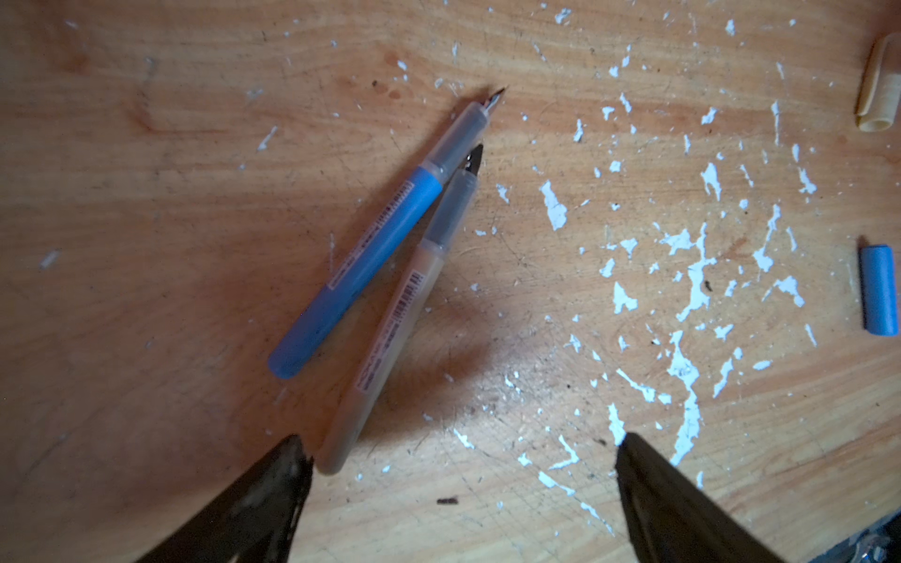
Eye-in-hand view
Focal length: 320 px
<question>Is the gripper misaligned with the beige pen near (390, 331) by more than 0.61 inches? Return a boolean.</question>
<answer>True</answer>
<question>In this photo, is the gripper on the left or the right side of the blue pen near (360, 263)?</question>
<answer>Right.</answer>
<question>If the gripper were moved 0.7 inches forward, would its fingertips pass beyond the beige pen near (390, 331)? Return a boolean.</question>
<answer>False</answer>
